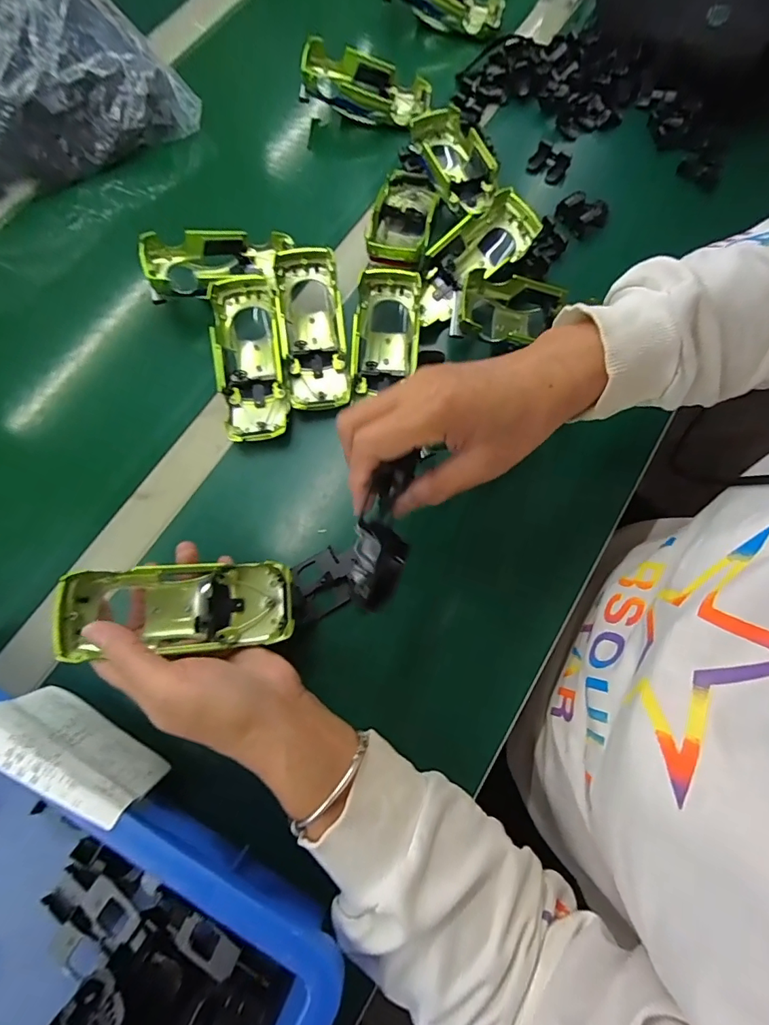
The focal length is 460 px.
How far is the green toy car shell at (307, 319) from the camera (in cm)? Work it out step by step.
Edge pixels: (302, 247), (322, 411)
Real span ≈ 14.1 cm
Apparent span = √((322 − 302)² + (411 − 247)²) = 165 px
Distance = focal length × real span ÷ apparent span = 460 × 14.1 ÷ 165 = 39.3 cm
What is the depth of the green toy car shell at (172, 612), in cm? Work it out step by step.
Edge pixels: (53, 618), (293, 603)
Real span ≈ 15.2 cm
Apparent span = √((293 − 53)² + (618 − 603)²) = 240 px
Distance = focal length × real span ÷ apparent span = 460 × 15.2 ÷ 240 = 29.1 cm
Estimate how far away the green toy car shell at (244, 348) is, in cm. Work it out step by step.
Edge pixels: (235, 275), (259, 441)
Real span ≈ 14.2 cm
Apparent span = √((259 − 235)² + (441 − 275)²) = 168 px
Distance = focal length × real span ÷ apparent span = 460 × 14.2 ÷ 168 = 38.9 cm
